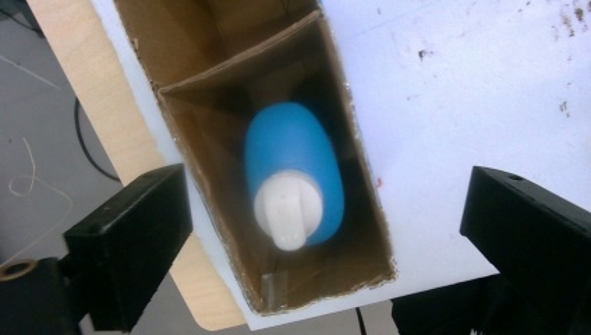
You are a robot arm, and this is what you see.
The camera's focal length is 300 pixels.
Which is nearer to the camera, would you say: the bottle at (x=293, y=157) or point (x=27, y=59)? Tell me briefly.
the bottle at (x=293, y=157)
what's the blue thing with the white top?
a plastic bottle
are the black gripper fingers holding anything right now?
no, they're open and empty
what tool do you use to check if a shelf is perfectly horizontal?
a spirit level
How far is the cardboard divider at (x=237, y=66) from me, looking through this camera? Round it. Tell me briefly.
I'd estimate 17cm.
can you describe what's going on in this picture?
a camera looks down past two black gripper fingers at an open cardboard box split into compartments. a blue bottle with a white top sits in one of them. the box is on a white surface with some dark specks, next to a pale wooden edge and a grey floor.
